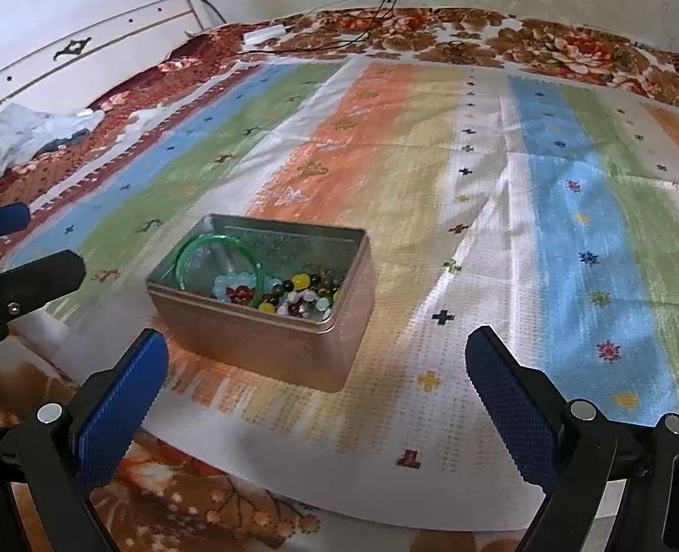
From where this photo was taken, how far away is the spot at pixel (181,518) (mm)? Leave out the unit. 183
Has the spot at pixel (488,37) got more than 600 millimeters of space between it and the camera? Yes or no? yes
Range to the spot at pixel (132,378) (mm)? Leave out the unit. 84
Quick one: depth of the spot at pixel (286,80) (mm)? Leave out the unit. 739
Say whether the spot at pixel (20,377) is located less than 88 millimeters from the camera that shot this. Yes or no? no
